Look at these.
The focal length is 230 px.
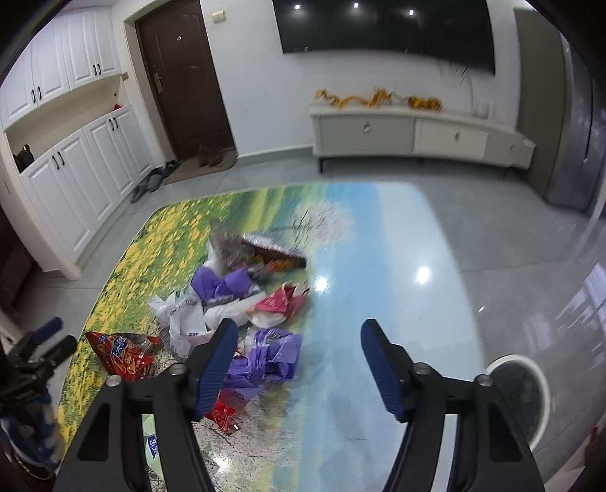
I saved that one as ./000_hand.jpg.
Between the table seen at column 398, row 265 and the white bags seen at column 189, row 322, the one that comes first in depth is the white bags.
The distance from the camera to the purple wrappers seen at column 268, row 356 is 17.9 centimetres.
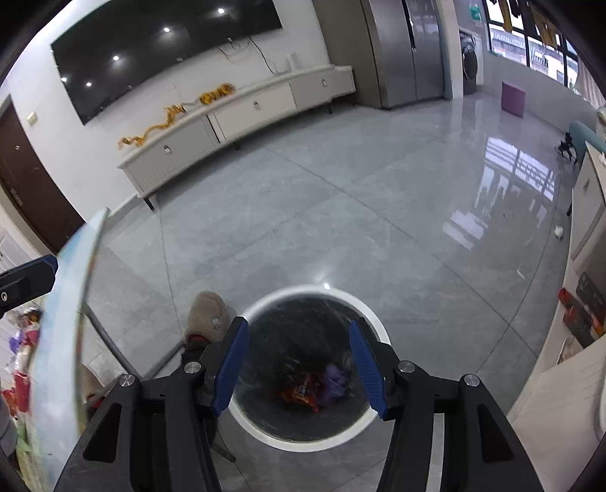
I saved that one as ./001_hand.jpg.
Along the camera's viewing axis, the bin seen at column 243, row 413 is 26.9 centimetres out.
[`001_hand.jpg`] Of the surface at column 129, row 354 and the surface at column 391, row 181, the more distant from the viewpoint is the surface at column 391, row 181.
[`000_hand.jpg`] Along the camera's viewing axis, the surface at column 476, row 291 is 70.3 centimetres out.
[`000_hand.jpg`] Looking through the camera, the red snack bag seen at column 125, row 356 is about 19.2 centimetres away.
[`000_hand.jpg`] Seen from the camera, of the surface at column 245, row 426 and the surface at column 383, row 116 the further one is the surface at column 383, row 116.
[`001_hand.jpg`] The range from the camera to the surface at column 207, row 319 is 58.9 centimetres.
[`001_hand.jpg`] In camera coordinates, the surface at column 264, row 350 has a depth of 41.4 centimetres.
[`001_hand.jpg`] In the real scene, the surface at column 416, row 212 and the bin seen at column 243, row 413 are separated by 81.8 centimetres, point to point.
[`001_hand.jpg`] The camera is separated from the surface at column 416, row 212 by 76.8 centimetres.
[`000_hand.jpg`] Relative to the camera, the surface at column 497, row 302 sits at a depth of 64.8 centimetres.
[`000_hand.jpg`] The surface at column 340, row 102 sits 117.5 centimetres from the camera.
